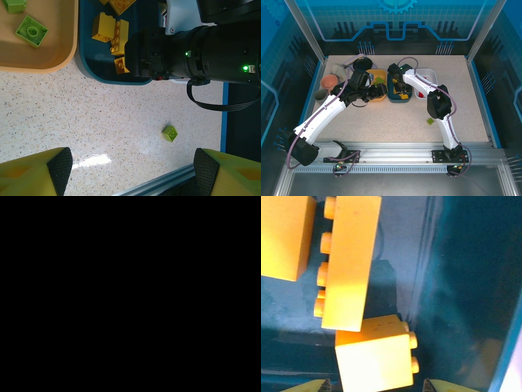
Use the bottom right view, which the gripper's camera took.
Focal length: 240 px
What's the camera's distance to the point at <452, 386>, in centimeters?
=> Somewhere near 8.2 cm.
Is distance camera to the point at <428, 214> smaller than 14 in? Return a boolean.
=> true
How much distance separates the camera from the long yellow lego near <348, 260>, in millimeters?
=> 108 mm or so.
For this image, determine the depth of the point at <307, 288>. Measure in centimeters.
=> Around 13.8 cm.
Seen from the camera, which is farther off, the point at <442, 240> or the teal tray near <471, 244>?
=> the point at <442, 240>
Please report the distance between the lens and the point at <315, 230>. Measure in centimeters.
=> The camera is 13.1 cm from the point at <315, 230>.
